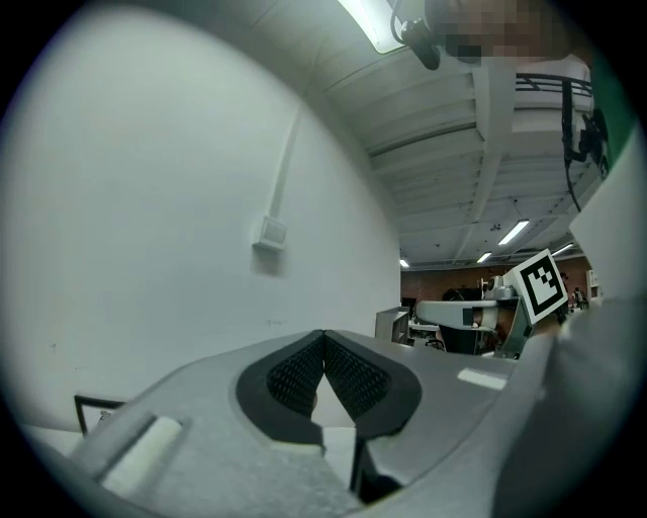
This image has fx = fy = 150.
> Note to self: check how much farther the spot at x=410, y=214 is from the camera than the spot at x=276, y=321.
That's about 2375 millimeters.
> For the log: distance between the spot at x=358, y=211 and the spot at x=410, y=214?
About 2434 millimeters apart.
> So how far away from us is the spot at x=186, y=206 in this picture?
Roughly 280 millimeters from the viewpoint.
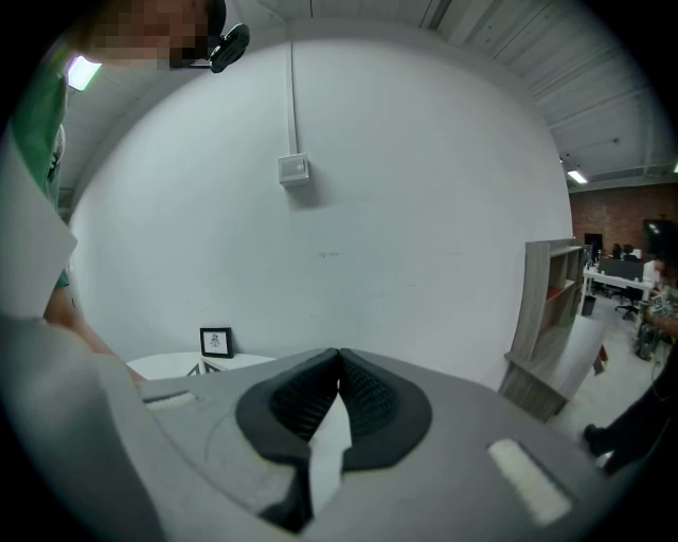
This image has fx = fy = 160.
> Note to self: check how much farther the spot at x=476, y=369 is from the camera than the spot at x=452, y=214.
That's about 97 millimeters.
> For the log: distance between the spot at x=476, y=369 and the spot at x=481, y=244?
About 639 millimeters apart.
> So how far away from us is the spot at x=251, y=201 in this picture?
Roughly 458 millimeters from the viewpoint.
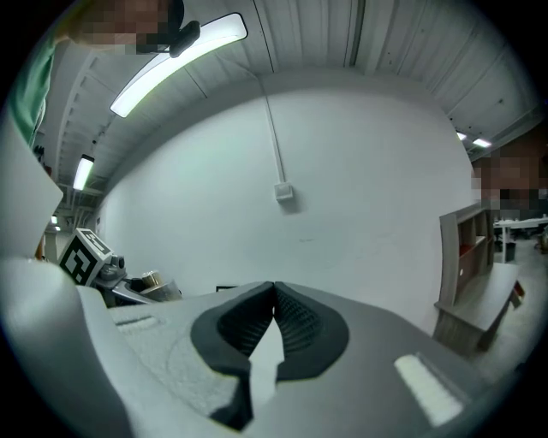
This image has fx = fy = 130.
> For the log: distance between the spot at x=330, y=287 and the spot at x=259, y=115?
About 1184 millimeters apart.
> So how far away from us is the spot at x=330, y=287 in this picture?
Roughly 595 millimeters from the viewpoint.
